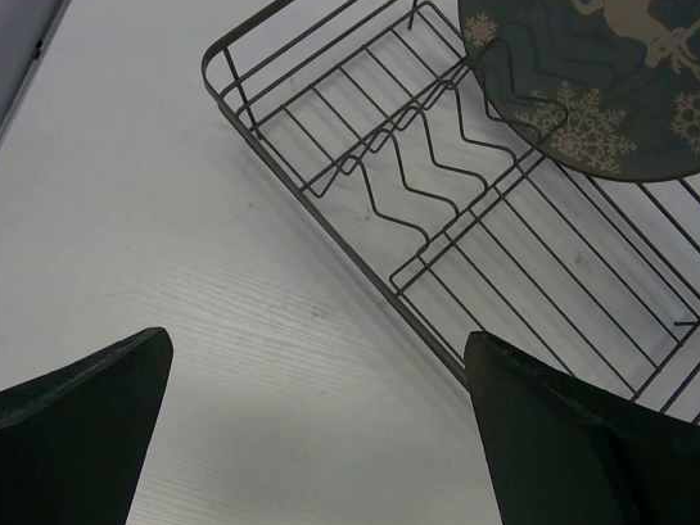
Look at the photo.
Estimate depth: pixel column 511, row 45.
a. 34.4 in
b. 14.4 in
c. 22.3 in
b
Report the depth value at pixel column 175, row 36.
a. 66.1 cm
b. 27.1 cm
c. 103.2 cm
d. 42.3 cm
d
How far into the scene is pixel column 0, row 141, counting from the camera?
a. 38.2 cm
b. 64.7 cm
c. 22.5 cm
a
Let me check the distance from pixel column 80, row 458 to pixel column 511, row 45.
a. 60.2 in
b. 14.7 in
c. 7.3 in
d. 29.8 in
b
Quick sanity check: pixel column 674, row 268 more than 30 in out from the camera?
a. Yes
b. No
b
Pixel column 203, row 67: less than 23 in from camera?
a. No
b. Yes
b
